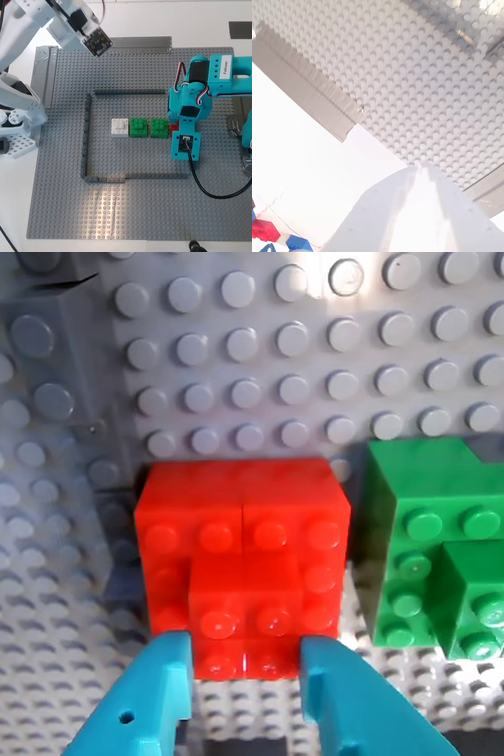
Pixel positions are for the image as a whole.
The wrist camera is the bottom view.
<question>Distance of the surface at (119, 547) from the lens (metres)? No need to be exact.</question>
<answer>0.08 m</answer>
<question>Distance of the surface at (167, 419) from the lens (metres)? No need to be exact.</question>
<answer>0.08 m</answer>
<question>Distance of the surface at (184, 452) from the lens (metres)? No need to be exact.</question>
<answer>0.08 m</answer>
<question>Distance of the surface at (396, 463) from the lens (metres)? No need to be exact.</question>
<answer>0.07 m</answer>
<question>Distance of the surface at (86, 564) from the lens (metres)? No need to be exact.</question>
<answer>0.09 m</answer>
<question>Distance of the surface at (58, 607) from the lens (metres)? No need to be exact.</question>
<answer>0.10 m</answer>
